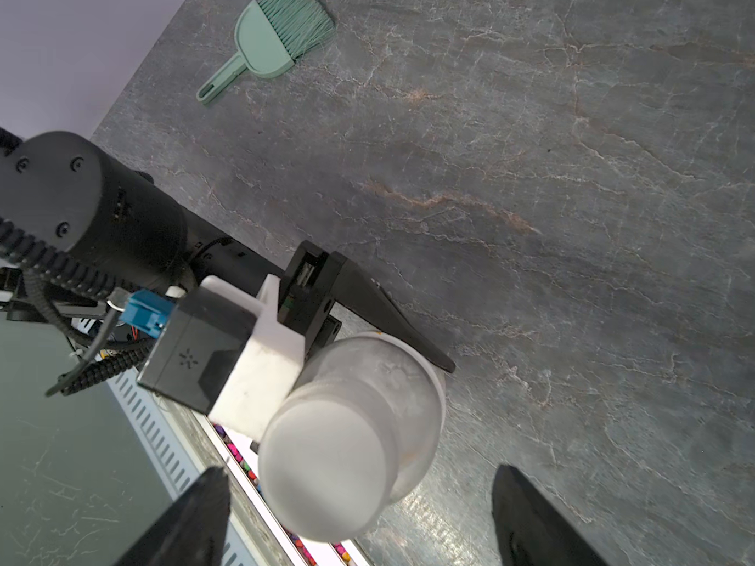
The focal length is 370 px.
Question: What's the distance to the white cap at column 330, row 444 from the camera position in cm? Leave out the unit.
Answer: 10.6

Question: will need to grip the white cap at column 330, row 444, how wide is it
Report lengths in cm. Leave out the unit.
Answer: 4.1

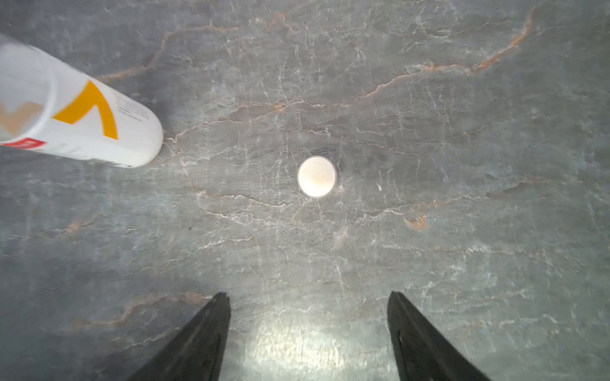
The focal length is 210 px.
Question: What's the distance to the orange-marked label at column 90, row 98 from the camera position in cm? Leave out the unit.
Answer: 16.3

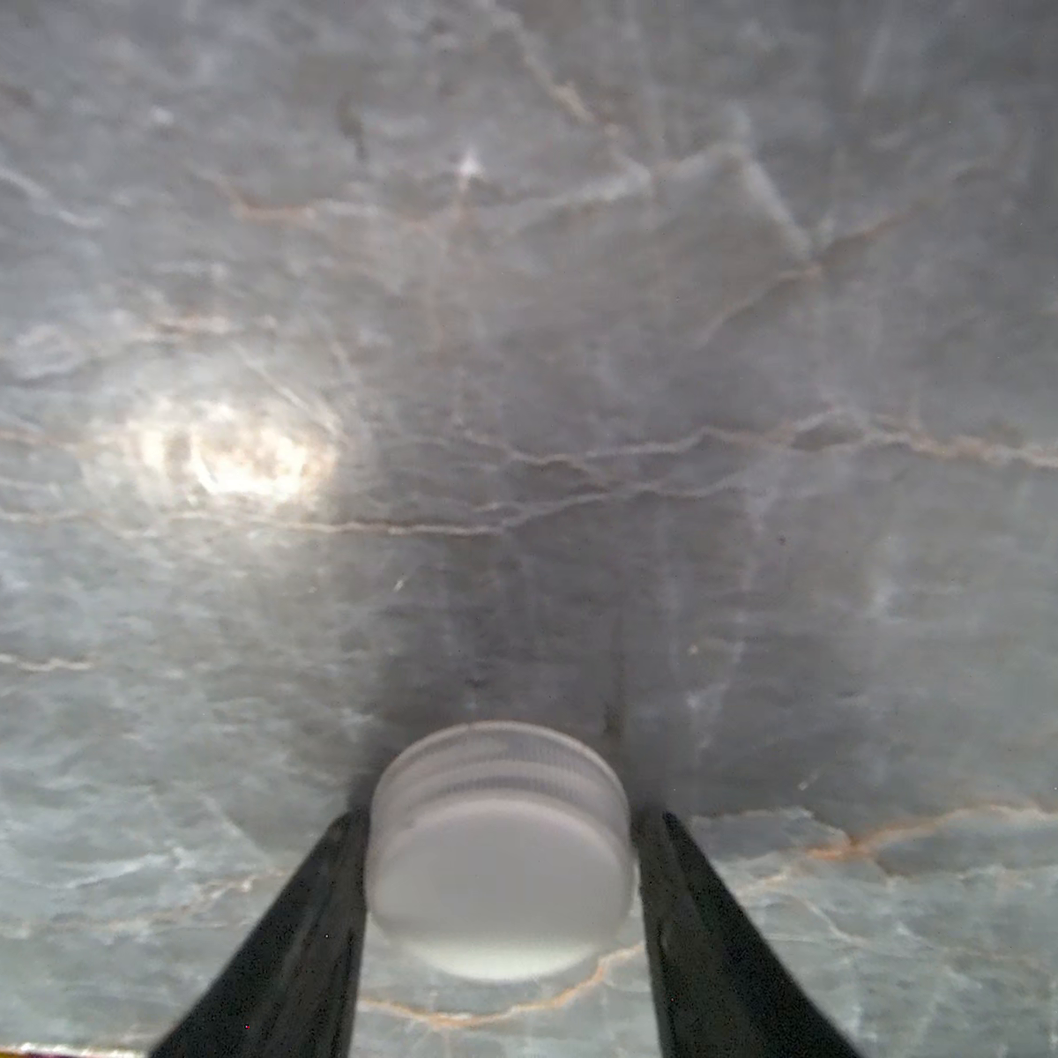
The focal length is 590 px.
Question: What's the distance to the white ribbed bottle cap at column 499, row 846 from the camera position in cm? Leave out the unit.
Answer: 8.1

